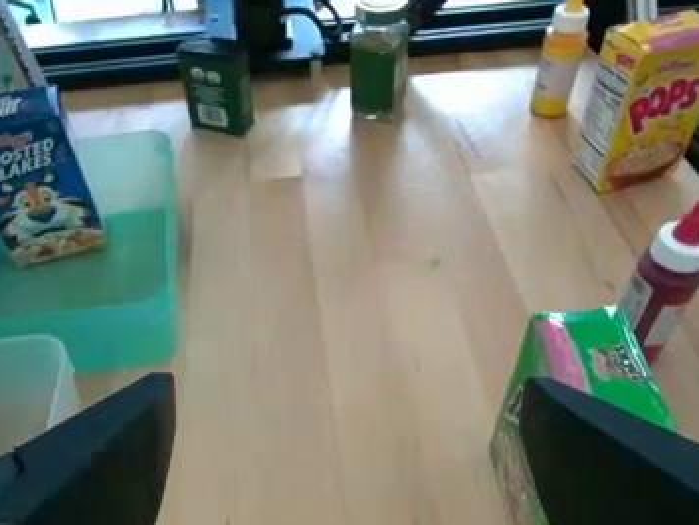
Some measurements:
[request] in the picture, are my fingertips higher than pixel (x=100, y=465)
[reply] yes
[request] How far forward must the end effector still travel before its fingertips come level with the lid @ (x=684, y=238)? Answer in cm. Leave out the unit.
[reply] 23.5
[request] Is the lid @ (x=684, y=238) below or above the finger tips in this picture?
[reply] above
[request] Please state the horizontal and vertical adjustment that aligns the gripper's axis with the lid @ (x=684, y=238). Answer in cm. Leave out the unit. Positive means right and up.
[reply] [20.2, -3.4]
